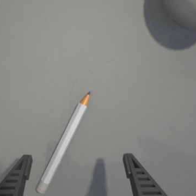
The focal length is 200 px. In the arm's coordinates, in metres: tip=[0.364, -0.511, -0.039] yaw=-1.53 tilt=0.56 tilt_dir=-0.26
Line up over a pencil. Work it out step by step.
Pencil: pixel (63, 145)
Spot straight below the gripper: (70, 142)
Offset right in the picture ≈ -0.007 m
Offset up in the picture ≈ 0.000 m
Picture right, in the arm's axes = (cos(yaw), sin(yaw)) = (cos(-1.53), sin(-1.53)) = (0.041, -0.999)
Picture up, in the arm's axes = (-sin(yaw), cos(yaw)) = (0.999, 0.041)
Move = offset right × picture right + offset up × picture up = -0.007 × (0.041, -0.999) + 0.000 × (0.999, 0.041) = (0.000, 0.007) m
Target = tip + move = (0.364, -0.511) + (0.000, 0.007) = (0.364, -0.504) m
Length of the move = √(0.000² + 0.007²) = 0.007 m
Lined up already (within 0.02 m)? 0.007 < 0.02, so yes
